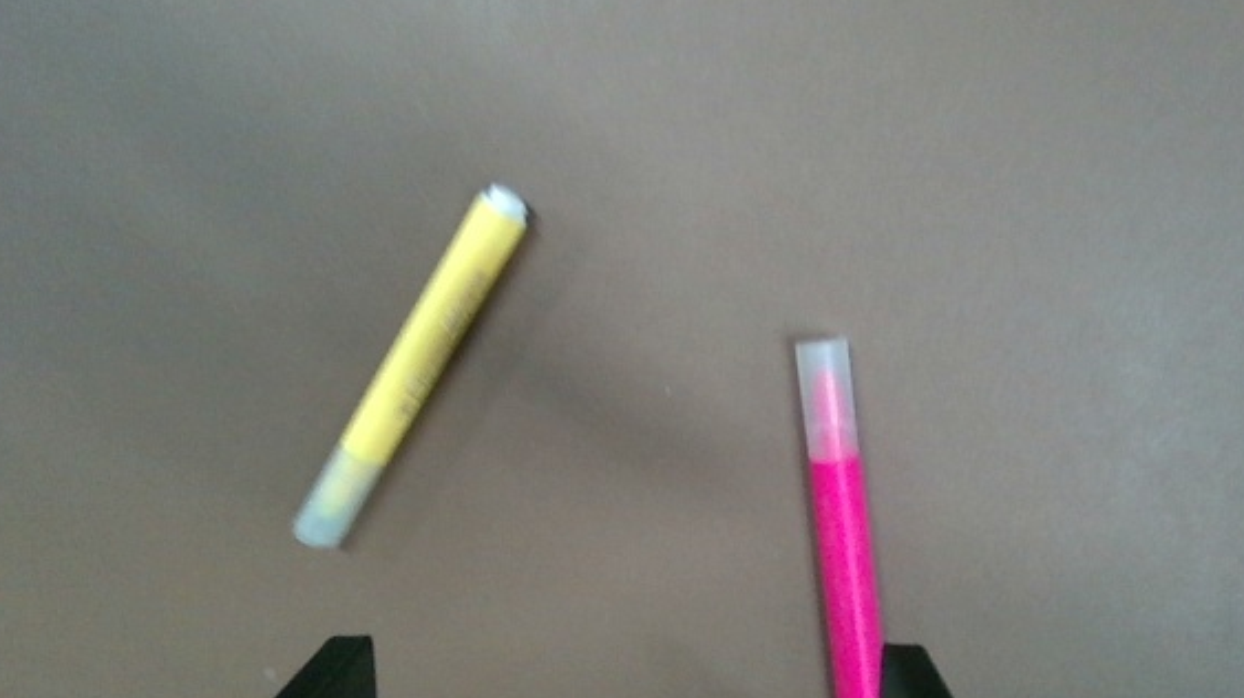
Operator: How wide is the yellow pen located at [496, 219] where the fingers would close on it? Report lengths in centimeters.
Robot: ~1.7 centimeters
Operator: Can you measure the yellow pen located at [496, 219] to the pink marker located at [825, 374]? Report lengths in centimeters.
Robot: ~11.0 centimeters
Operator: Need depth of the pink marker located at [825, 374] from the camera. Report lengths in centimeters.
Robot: ~25.6 centimeters
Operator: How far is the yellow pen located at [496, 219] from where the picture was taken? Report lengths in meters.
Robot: ~0.260 meters
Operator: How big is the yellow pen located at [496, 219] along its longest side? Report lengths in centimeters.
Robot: ~13.4 centimeters
